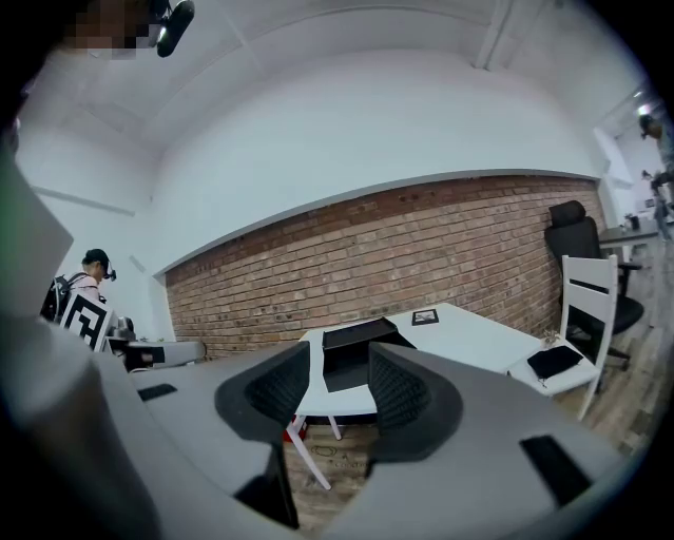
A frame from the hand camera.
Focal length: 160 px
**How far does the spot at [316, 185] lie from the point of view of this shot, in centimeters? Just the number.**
76.5

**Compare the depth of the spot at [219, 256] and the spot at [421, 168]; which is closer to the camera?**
spot at [421, 168]

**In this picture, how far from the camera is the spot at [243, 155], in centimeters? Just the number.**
85.9

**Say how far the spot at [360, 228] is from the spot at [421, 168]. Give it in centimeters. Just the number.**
46.0

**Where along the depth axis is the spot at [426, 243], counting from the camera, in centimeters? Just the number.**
79.3

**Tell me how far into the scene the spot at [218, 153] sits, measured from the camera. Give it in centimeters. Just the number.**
90.8

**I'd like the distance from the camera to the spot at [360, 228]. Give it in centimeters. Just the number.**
86.1

